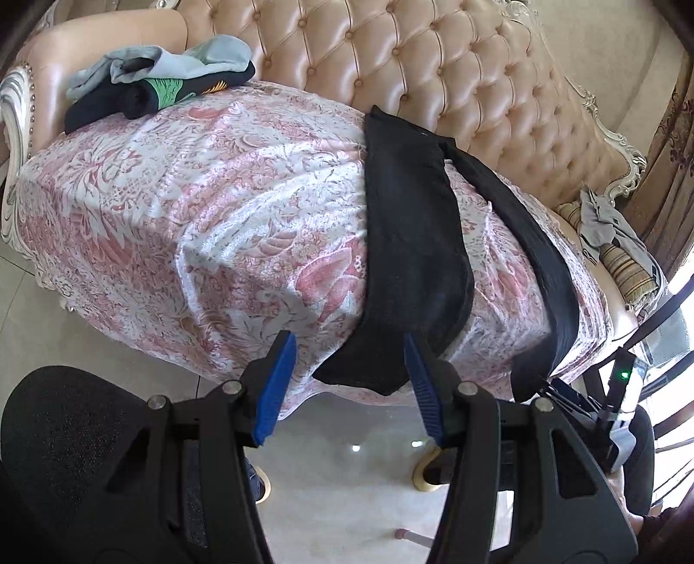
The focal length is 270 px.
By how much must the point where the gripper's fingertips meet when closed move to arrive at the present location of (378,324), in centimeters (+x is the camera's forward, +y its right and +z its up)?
(7.8, 2.3, -0.7)

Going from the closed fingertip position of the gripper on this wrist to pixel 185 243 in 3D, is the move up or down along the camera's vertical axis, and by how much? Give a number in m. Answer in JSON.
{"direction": "up", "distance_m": 0.055}

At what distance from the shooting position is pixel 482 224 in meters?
0.322

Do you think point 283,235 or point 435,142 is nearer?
point 283,235

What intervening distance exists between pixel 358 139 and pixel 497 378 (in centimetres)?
40.5

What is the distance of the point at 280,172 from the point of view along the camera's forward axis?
23.3 cm

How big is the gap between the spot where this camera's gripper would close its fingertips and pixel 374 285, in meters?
0.085

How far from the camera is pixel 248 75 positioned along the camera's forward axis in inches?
15.26

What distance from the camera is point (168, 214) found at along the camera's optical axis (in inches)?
6.46

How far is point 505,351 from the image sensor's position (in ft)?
0.898

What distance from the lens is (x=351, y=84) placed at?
55.9 centimetres

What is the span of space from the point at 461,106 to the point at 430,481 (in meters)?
0.990

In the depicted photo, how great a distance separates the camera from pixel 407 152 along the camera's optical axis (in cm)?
40.0

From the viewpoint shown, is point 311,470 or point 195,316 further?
point 311,470

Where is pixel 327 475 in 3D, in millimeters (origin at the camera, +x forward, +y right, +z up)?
(467, -50, -454)

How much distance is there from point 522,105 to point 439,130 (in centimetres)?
29.1

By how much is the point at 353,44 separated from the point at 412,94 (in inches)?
8.11

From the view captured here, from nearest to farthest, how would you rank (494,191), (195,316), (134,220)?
(134,220), (195,316), (494,191)

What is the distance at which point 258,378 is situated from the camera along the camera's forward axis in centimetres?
8.1

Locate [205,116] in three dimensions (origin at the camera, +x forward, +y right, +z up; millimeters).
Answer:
(256, -181, 194)

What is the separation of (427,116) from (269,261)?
64.3cm

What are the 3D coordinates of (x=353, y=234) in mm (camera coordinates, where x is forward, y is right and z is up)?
(225, 2, 31)

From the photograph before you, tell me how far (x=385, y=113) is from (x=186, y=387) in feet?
2.665

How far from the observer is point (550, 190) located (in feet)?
2.367

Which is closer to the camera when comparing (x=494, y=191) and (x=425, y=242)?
(x=425, y=242)

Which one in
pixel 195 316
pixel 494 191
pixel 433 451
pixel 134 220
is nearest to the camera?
pixel 134 220

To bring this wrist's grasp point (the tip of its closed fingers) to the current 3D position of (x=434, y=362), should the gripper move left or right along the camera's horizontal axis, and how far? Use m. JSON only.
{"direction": "right", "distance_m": 0.031}
